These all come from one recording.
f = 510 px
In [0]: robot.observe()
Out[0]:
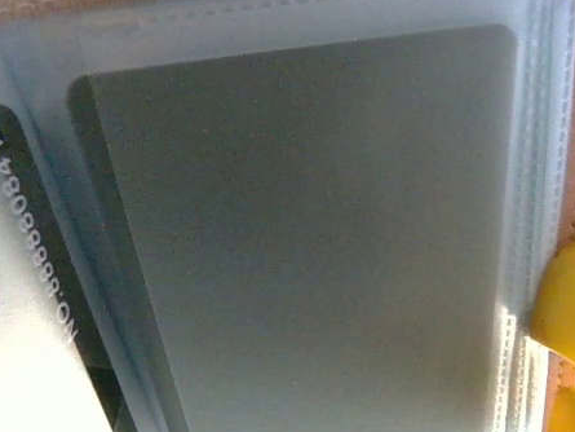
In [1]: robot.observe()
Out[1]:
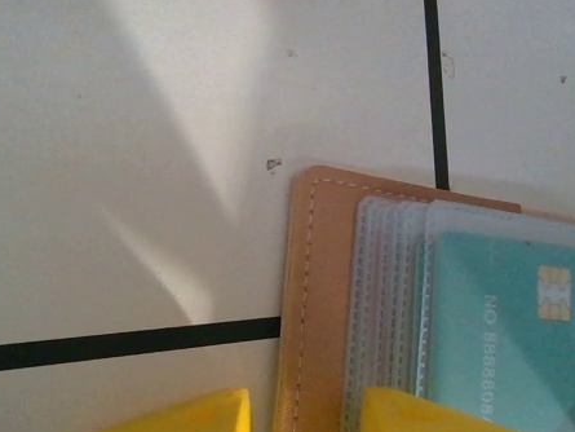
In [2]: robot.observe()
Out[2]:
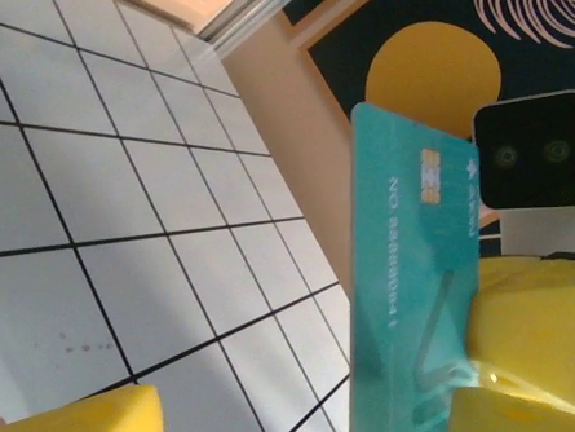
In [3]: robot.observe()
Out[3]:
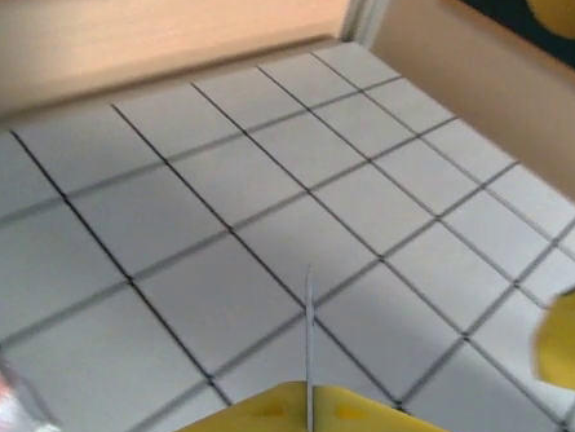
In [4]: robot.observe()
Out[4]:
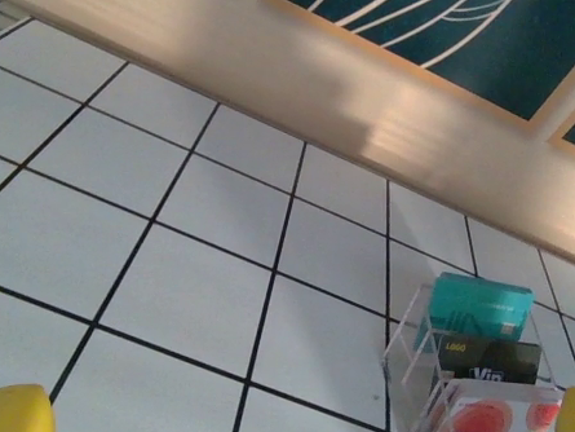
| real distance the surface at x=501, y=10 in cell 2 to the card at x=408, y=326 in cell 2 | 26 in |
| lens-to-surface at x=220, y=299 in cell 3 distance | 16 in |
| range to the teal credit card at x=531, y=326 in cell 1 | 4 in |
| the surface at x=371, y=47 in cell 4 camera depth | 20 in |
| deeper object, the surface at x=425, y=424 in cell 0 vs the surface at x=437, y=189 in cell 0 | The surface at x=425, y=424 in cell 0 |
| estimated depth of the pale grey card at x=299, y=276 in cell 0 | 3 in |
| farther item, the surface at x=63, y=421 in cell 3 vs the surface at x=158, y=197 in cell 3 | The surface at x=158, y=197 in cell 3 |
